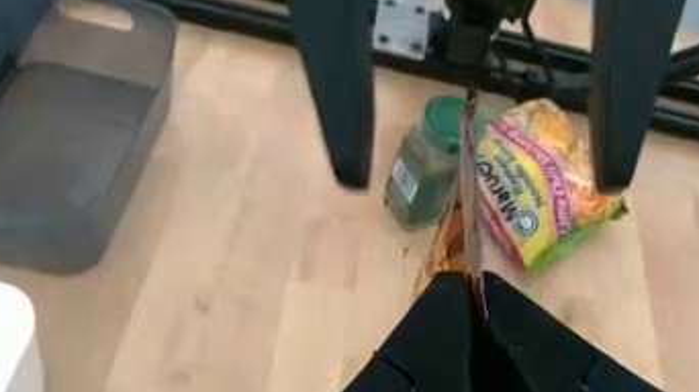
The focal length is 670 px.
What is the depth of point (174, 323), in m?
0.428
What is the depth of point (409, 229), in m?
0.510
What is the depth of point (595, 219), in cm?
52.7
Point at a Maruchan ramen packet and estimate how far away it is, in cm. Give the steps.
Pixel: (544, 209)
Opposite edges: (493, 119), (574, 244)
Size in the image = √((574 - 493)² + (244 - 119)²) = 149 px
True size ≈ 12.0 cm
Depth = focal length × true size / size in the image = 670 × 12.0 / 149 = 54.0 cm
